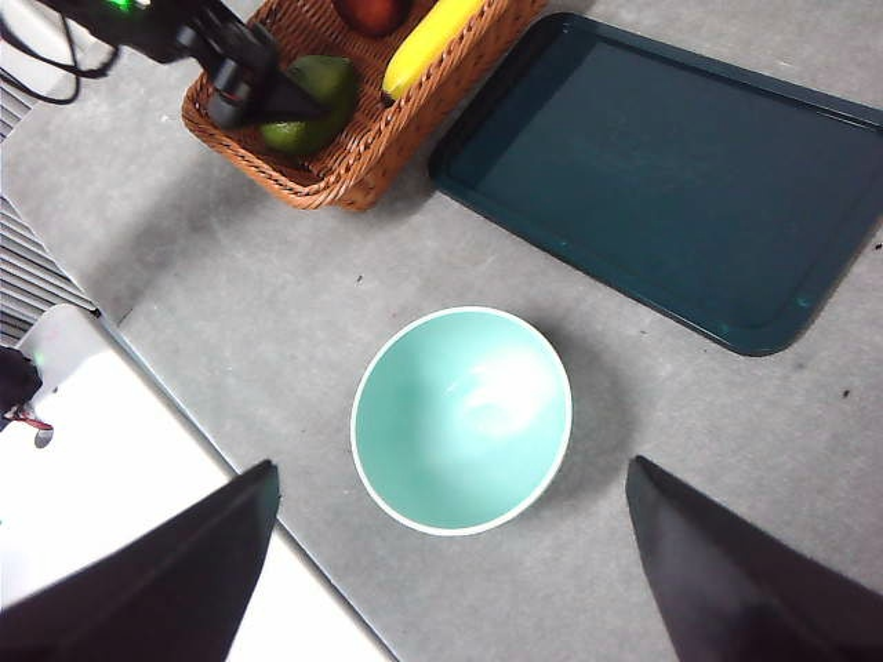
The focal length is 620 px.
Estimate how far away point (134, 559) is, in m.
0.08
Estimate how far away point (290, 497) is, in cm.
39.6
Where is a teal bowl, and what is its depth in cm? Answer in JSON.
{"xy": [461, 421], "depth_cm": 37.4}
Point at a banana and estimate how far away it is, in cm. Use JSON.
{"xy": [433, 28], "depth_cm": 42.9}
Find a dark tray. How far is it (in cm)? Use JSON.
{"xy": [712, 186], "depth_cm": 37.2}
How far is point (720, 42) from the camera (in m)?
0.41
